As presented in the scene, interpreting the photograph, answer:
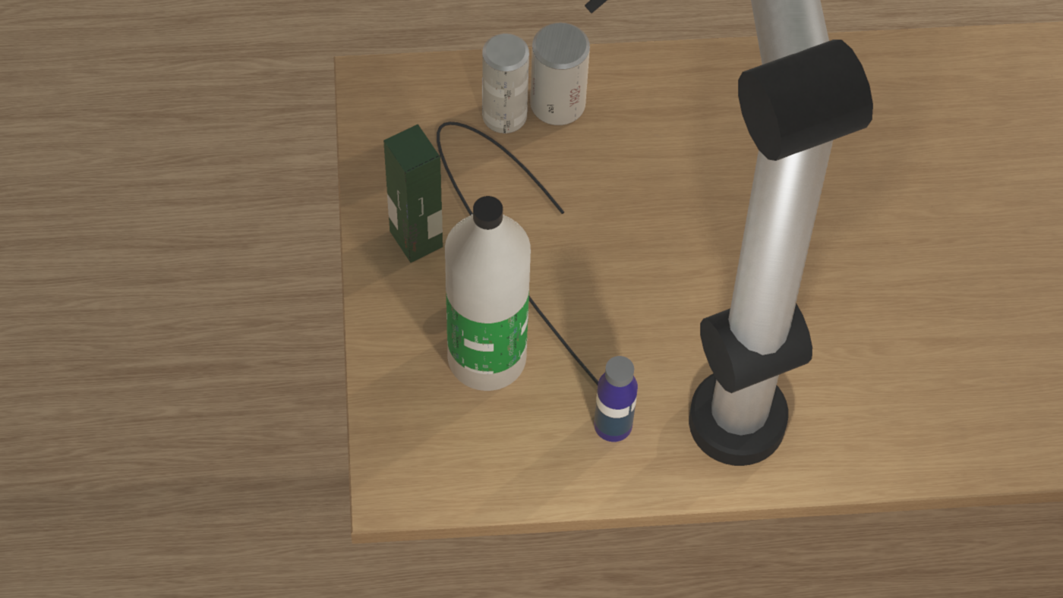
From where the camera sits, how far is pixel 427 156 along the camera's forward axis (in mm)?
2350

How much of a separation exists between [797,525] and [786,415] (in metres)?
0.663

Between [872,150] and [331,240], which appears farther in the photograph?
[331,240]

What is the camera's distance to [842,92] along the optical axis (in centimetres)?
185.0

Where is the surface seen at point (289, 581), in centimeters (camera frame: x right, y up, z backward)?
(-32.6, -38.1, -295.5)

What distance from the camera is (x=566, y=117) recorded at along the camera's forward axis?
2.585 meters

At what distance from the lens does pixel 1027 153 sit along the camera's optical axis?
2.596 m

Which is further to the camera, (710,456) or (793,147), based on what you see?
(710,456)

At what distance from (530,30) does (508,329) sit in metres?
1.188

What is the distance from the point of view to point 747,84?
1875 mm

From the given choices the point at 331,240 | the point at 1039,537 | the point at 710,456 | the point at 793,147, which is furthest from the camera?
the point at 331,240

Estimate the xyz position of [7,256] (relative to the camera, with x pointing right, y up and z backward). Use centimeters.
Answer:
(-76.3, 6.3, -319.6)

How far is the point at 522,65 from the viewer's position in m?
2.485

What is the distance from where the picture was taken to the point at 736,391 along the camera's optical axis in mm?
2286

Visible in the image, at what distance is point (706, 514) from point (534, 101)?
545mm

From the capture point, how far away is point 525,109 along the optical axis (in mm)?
2573

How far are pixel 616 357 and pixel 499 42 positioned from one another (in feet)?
1.390
